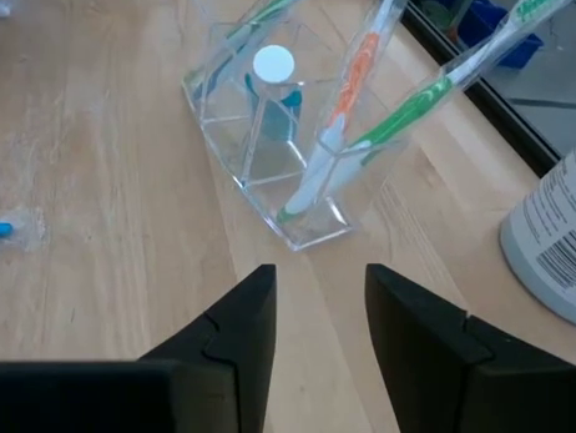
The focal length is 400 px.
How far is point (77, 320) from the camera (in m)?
0.186
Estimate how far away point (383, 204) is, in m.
0.292
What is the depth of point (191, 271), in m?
0.218
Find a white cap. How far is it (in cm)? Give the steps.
Position in the image: (274, 64)
Edge pixels: (274, 45), (274, 82)
Size in the image = 82 - 45 = 37 px
Real size ≈ 2.1 cm
Distance from the camera = focal length * real size / size in the image = 400 * 2.1 / 37 = 22.7 cm
